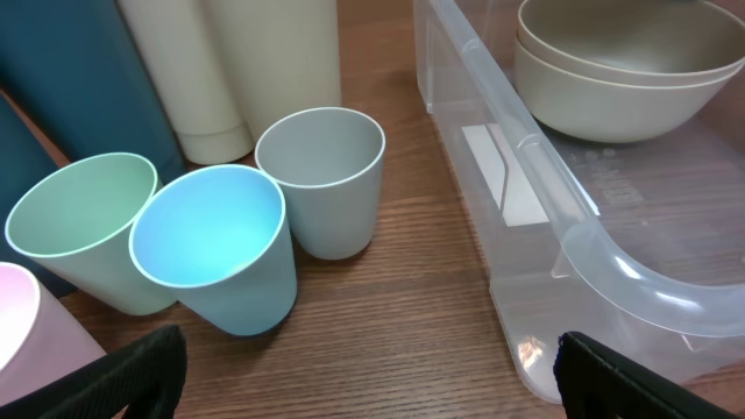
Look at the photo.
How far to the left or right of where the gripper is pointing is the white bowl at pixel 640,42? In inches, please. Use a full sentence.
In the left-right direction, the white bowl at pixel 640,42 is displaced from the claw by 10.1 in to the right.
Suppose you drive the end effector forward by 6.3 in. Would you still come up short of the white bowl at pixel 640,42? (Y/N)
Y
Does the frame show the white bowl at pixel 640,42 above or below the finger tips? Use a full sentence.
In the frame, the white bowl at pixel 640,42 is above the finger tips.
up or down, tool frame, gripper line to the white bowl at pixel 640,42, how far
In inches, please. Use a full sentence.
For the arm to point straight at the white bowl at pixel 640,42, its up/down shift in the gripper's own frame is 2.3 in up.
